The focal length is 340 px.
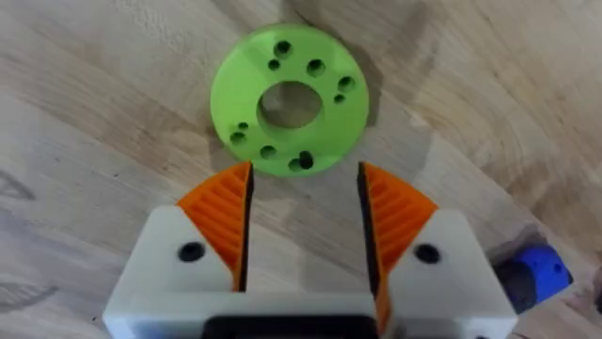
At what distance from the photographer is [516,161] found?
246 mm

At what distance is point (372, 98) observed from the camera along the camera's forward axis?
0.698ft

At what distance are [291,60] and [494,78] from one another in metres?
0.13

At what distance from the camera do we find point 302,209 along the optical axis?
258 millimetres

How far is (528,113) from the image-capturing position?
0.23 metres

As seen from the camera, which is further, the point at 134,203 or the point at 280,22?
the point at 134,203

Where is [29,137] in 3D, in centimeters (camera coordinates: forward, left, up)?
(21.2, 17.0, 1.7)

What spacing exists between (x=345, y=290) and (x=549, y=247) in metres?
0.17

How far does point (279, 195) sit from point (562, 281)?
230mm

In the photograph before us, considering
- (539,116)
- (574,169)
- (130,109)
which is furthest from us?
(574,169)

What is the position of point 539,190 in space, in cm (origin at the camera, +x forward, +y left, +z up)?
(26.3, -17.9, -2.0)

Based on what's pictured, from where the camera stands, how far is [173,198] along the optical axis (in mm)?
244

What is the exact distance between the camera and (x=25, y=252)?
263 millimetres

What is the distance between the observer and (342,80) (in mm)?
191

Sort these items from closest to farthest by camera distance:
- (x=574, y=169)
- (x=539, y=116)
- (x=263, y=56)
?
1. (x=263, y=56)
2. (x=539, y=116)
3. (x=574, y=169)

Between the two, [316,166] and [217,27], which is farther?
[316,166]

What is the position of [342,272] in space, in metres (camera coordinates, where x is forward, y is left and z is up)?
(0.299, -0.033, -0.094)

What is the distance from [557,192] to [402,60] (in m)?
0.17

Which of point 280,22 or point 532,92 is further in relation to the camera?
point 532,92

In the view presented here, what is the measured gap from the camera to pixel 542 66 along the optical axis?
20.9 cm

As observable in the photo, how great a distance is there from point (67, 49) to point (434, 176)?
242 mm

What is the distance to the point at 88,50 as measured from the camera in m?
0.19

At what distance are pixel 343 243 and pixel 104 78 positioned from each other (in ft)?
0.67
